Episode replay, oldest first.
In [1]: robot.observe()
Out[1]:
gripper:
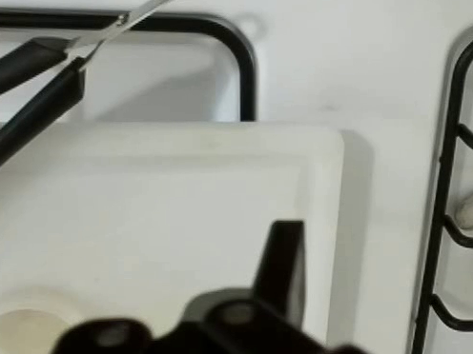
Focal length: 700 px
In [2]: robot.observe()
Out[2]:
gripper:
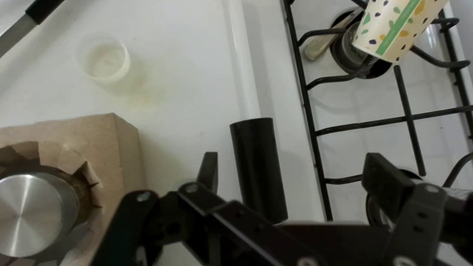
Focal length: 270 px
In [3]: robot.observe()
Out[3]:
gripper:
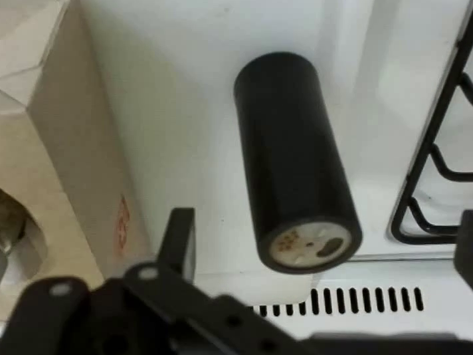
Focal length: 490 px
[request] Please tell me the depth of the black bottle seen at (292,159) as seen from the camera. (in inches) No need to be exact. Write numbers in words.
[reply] Seven inches.
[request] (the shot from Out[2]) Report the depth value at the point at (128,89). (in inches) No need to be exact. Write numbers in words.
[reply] Ten inches.
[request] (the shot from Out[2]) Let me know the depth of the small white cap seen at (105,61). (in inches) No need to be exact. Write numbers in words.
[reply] Ten inches.
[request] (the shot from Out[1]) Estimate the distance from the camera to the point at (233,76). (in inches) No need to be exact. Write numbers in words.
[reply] Fourteen inches.
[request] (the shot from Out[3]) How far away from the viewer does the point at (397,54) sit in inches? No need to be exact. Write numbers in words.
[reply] Eleven inches.
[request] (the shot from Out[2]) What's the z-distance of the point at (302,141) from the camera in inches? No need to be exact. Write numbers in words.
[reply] Thirteen inches.
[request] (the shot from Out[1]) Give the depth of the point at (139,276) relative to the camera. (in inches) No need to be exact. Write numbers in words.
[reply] Thirteen inches.
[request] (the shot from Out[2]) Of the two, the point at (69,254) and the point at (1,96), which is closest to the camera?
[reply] The point at (69,254).
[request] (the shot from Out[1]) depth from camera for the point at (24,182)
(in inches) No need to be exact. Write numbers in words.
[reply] Twelve inches.
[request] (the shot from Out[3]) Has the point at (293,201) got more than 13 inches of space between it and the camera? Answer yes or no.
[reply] No.
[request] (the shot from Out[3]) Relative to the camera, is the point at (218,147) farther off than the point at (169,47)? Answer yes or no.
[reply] Yes.
